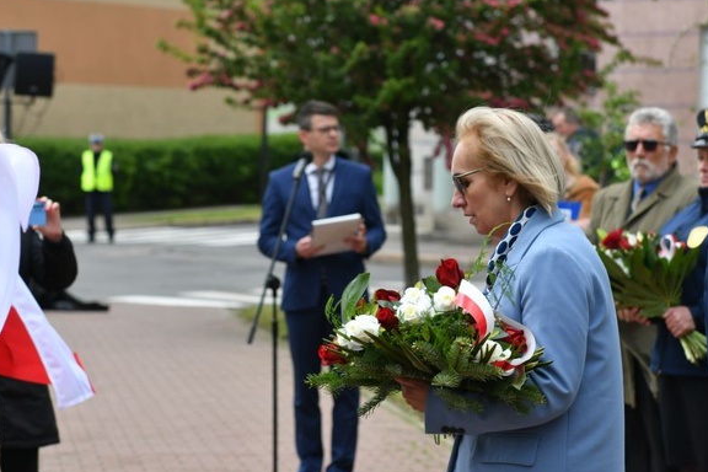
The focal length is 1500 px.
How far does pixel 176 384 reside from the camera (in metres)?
12.9

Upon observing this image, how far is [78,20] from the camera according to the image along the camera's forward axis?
39.0 metres

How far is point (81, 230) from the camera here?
32573 mm

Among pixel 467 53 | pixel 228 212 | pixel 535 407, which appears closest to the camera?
pixel 535 407

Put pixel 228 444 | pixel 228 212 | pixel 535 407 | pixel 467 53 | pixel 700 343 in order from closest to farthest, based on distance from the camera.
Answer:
pixel 535 407 → pixel 700 343 → pixel 228 444 → pixel 467 53 → pixel 228 212

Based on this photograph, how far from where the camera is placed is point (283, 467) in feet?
30.8

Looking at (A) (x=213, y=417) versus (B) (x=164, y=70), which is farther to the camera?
(B) (x=164, y=70)

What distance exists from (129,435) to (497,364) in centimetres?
714

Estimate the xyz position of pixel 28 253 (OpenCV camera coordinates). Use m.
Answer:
(-1.33, 0.07, 6.15)

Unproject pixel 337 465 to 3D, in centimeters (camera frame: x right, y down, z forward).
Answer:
(-9, 129, 845)

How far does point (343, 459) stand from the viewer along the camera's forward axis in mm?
8437

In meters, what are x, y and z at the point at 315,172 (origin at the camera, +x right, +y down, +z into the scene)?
(-0.23, -0.37, 8.75)

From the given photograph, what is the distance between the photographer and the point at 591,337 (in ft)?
12.7

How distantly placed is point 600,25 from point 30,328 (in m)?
11.5

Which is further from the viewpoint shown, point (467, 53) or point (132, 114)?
point (132, 114)

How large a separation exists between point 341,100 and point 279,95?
671 millimetres

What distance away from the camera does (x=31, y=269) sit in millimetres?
6162

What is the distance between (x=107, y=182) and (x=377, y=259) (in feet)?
22.8

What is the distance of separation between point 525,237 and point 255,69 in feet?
39.6

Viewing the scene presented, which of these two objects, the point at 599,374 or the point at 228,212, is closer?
the point at 599,374

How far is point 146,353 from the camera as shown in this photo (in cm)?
1472

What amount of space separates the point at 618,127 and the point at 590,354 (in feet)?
43.7

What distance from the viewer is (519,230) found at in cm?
396
